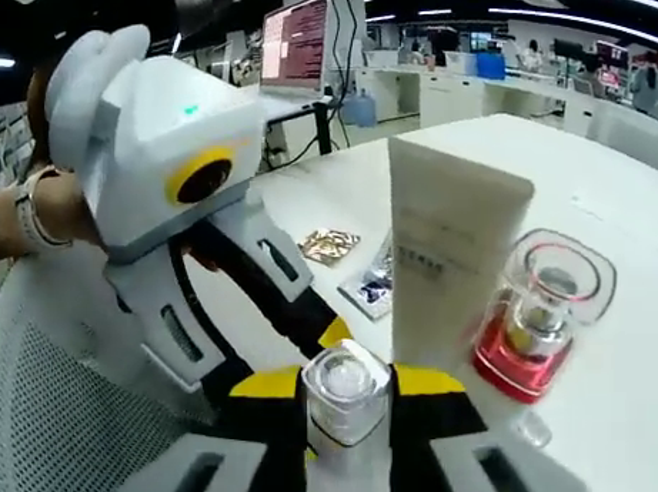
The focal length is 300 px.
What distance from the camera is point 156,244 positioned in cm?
11.1

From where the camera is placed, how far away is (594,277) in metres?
0.065

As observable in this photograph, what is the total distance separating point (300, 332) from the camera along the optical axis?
14.3cm

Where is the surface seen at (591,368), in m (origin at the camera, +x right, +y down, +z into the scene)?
(0.230, 0.114, 0.173)

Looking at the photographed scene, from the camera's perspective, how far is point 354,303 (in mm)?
292

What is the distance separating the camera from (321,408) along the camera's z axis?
10.2 centimetres

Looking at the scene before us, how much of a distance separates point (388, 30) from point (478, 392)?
19.694 ft

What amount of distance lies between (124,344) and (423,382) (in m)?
0.322

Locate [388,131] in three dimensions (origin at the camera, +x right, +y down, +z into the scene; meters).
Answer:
(0.655, -1.268, 3.121)

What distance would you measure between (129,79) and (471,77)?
2.845 meters

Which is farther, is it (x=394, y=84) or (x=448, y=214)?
(x=394, y=84)

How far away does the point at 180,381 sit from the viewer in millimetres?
105

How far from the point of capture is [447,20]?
410.7 cm

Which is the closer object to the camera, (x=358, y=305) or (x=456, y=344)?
(x=456, y=344)

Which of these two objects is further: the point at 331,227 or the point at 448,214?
the point at 331,227

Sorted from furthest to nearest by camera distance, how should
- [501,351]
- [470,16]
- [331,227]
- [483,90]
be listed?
[470,16]
[483,90]
[331,227]
[501,351]

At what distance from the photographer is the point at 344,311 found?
11.24 inches

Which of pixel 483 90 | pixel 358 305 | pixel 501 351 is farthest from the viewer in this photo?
pixel 483 90

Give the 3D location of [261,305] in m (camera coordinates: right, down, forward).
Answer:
(-0.035, 0.031, 0.150)

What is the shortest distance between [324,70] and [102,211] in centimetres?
55.4

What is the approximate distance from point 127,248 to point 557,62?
5.863m

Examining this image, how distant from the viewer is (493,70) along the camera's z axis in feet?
6.989

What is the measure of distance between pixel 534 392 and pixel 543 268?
4.6cm
